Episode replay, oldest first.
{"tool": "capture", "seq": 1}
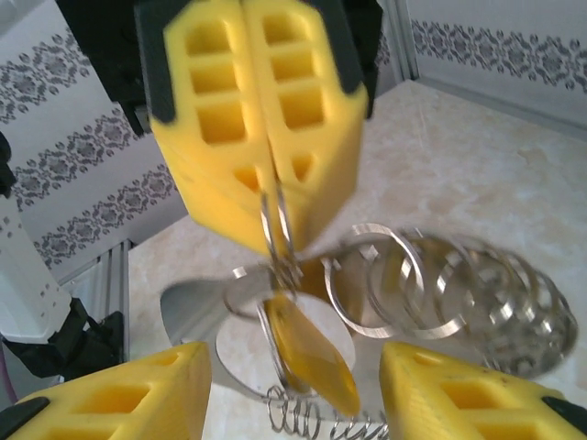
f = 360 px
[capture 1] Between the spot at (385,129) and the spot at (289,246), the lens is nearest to the spot at (289,246).
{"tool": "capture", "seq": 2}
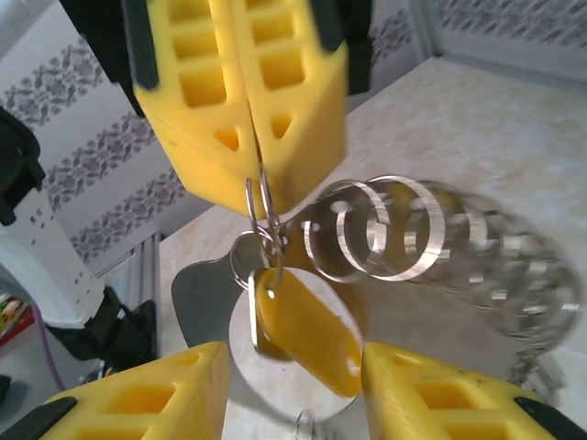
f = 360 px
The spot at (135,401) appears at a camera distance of 7 centimeters.
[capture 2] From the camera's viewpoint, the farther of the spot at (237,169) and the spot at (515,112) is the spot at (515,112).
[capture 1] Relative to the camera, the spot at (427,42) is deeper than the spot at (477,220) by 26 centimeters.
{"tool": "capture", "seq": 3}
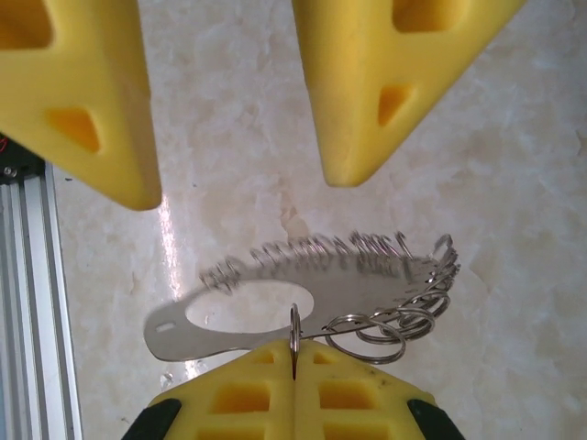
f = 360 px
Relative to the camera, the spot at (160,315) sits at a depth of 40 centimeters.
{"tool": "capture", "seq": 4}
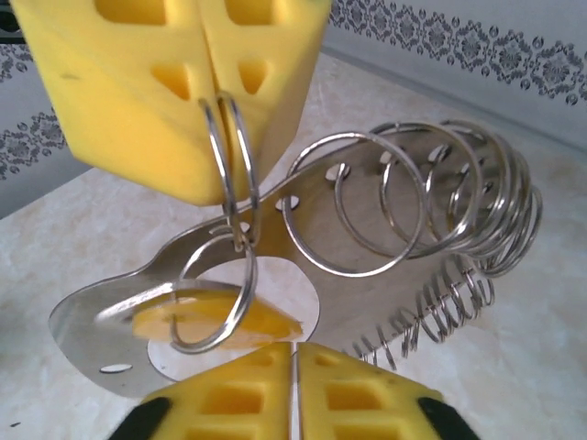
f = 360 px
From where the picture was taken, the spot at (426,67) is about 60 centimeters away.
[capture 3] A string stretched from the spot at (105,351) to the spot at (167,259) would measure 12 centimeters.
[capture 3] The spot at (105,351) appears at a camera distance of 40 centimeters.
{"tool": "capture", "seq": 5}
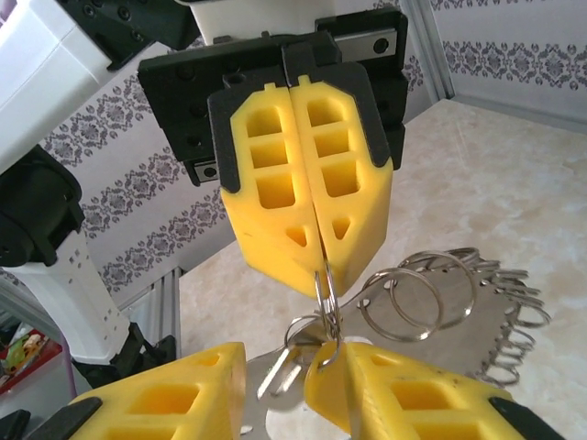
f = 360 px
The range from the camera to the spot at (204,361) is 8 centimeters.
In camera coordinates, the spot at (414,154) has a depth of 69 centimeters.
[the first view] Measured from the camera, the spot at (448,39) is 66 centimeters away.
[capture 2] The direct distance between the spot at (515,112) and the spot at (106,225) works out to 79 centimeters.
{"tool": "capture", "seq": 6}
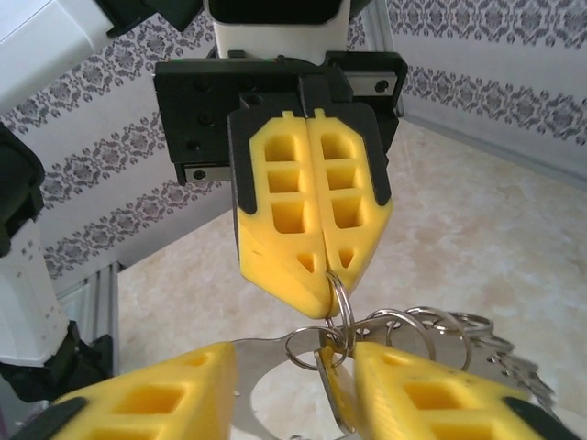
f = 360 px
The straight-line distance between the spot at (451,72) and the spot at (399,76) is 61 centimeters.
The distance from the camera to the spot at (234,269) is 63 centimeters.
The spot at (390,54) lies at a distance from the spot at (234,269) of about 52 centimeters.
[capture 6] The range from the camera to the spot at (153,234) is 79 centimeters.
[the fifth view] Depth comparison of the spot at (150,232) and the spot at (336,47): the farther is the spot at (150,232).
